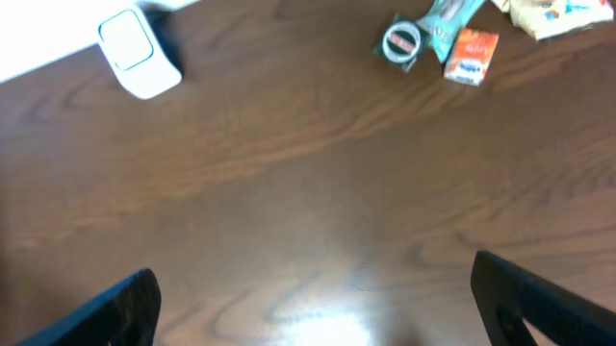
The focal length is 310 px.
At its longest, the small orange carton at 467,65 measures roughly 3.0 inches.
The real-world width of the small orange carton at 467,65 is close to 2.1 inches.
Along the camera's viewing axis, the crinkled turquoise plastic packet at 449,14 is 18.2 inches out.
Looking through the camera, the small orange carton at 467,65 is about 17.7 inches away.
